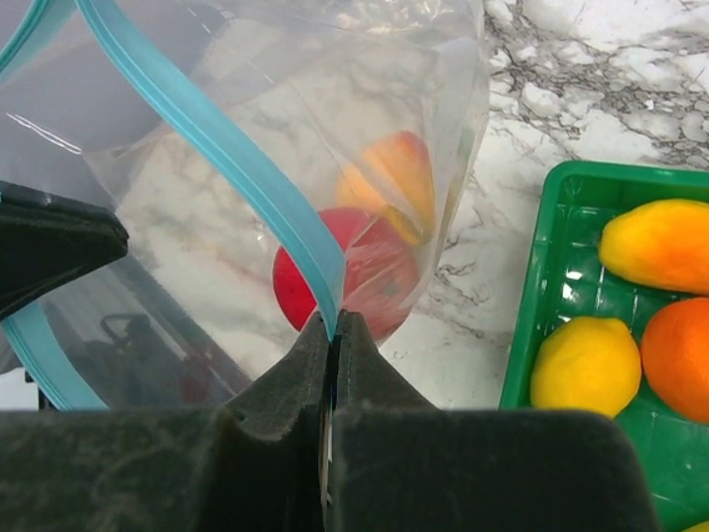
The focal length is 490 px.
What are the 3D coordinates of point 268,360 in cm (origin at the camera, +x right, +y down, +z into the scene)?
(-8.5, 9.3, 48.7)

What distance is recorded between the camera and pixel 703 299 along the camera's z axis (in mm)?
299

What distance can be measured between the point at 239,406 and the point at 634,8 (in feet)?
1.53

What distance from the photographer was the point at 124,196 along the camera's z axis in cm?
61.8

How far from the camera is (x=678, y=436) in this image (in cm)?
33.2

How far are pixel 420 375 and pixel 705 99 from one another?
1.020 ft

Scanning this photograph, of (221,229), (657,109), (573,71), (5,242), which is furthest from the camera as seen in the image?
(221,229)

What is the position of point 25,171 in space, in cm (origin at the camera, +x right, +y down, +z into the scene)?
(-37.9, -10.9, 56.1)

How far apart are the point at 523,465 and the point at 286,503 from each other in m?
0.03

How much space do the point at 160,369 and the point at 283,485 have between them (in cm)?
52.8

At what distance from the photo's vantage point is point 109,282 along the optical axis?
604 mm

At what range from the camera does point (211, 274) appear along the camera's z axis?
53.8 centimetres

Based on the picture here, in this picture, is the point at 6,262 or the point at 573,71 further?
the point at 573,71

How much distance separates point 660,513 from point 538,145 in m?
0.29

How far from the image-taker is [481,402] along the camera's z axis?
0.40m

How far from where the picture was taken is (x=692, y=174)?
303 mm

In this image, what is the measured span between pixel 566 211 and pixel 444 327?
0.14 meters

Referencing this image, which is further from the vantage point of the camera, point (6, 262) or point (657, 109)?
point (657, 109)

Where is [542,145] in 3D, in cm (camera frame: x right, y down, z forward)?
(15.9, -10.2, 40.8)

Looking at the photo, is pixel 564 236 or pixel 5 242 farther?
pixel 564 236

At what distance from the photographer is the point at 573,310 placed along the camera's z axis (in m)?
0.37

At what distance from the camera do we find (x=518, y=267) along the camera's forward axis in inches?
15.75

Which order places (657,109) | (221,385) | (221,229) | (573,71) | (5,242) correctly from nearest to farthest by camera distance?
(5,242)
(657,109)
(573,71)
(221,385)
(221,229)
